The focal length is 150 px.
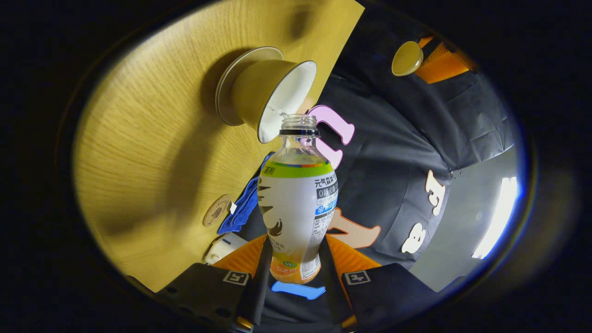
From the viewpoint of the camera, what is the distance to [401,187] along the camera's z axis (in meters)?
0.653

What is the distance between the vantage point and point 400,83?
533mm

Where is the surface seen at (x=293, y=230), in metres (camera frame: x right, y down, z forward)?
(-0.002, 0.046, 0.091)

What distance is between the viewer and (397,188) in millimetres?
658

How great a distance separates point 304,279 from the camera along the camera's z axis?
0.384ft

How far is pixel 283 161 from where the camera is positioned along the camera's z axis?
0.304 ft

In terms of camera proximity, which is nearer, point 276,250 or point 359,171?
point 276,250

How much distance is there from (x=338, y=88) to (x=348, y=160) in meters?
0.412

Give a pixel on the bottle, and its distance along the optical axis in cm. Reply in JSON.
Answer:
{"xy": [298, 199], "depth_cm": 8.6}

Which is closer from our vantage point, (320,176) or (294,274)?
(320,176)

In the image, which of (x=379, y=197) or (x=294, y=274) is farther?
(x=379, y=197)

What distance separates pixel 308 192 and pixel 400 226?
2.942ft

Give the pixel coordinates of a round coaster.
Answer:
(216, 216)

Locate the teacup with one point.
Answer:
(273, 94)

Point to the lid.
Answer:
[407,58]

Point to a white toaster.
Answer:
[224,245]

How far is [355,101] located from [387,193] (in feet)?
1.793

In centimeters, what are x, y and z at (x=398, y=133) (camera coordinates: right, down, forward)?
(55.8, -22.9, 65.2)

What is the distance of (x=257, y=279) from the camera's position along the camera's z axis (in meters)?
0.066

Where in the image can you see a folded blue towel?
(243, 206)

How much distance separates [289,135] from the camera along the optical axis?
9.5 cm

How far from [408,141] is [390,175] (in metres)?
0.261

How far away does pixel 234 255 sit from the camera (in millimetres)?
89
